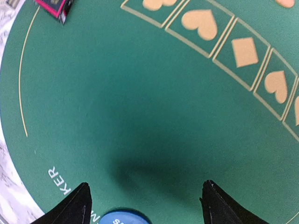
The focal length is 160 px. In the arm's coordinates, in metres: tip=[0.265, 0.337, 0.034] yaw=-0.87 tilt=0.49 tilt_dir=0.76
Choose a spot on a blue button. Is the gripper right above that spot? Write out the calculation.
Blue button: pixel (123, 218)
Where the gripper would land: (148, 179)
Offset right in the picture ≈ -0.020 m
Offset up in the picture ≈ -0.038 m
Picture right, in the arm's axes = (cos(yaw), sin(yaw)) = (cos(-0.87), sin(-0.87)) = (0.645, -0.764)
Picture up, in the arm's axes = (-sin(yaw), cos(yaw)) = (0.764, 0.645)
Move = offset right × picture right + offset up × picture up = -0.020 × (0.645, -0.764) + (-0.038) × (0.764, 0.645) = (-0.042, -0.009) m
New position = tip + move = (0.265, 0.337) + (-0.042, -0.009) = (0.223, 0.328) m
Distance to move = √((-0.042)² + (-0.009)²) = 0.043 m
Lined up (within 0.02 m)? 0.043 ≥ 0.02, so no
